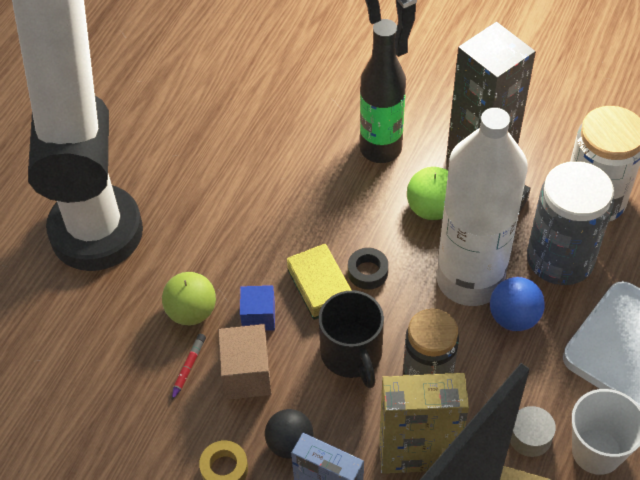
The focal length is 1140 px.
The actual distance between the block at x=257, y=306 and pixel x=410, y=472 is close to 1 ft.
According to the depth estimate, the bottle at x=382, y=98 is 5 ft from the camera.
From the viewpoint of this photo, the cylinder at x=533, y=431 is 4 ft away.
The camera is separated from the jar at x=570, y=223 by 4 ft.
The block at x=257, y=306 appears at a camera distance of 5 ft.
